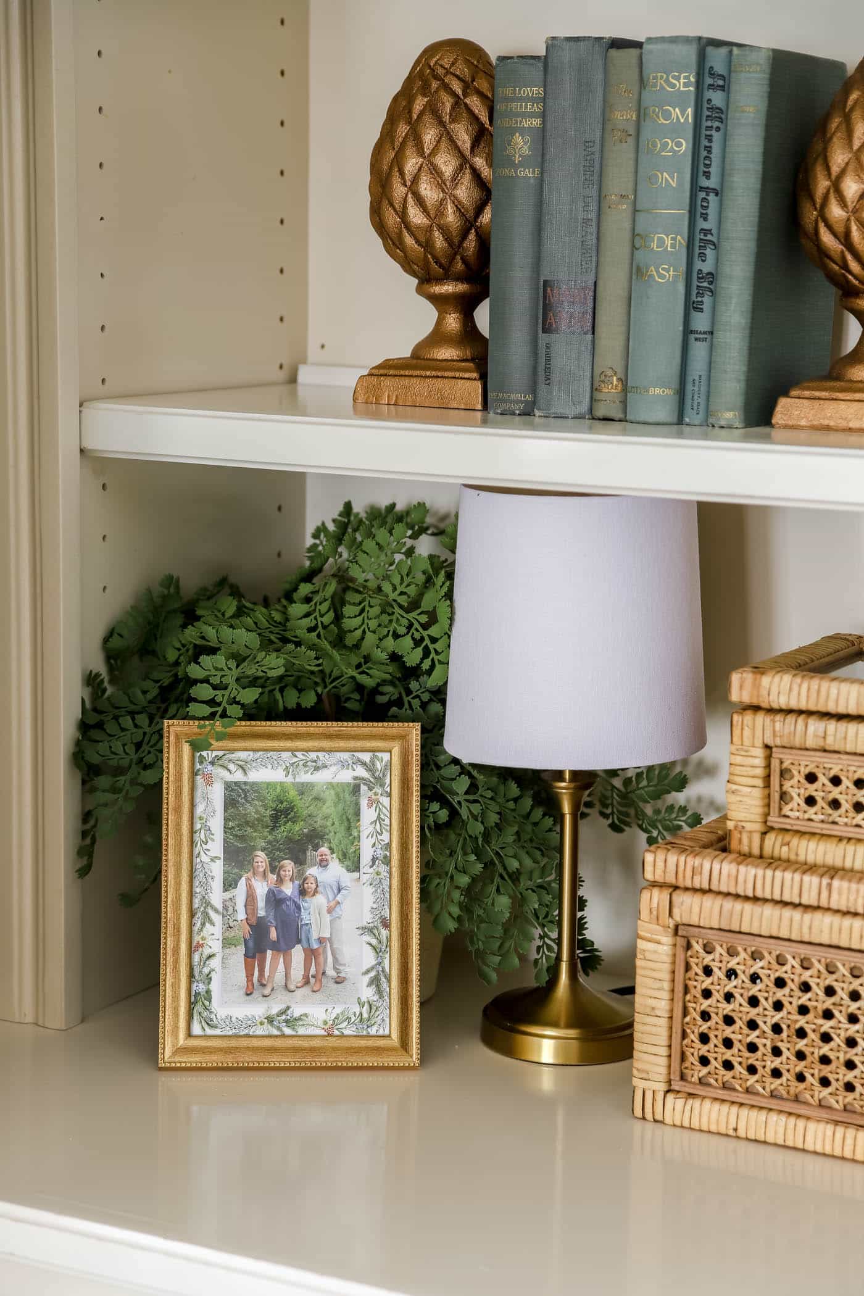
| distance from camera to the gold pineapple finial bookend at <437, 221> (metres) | 1.425 |
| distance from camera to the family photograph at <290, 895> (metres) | 1.434 |
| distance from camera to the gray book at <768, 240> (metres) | 1.328 |
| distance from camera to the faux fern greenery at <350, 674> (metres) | 1.466 |
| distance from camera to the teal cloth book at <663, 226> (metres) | 1.320 |
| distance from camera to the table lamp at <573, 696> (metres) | 1.391 |
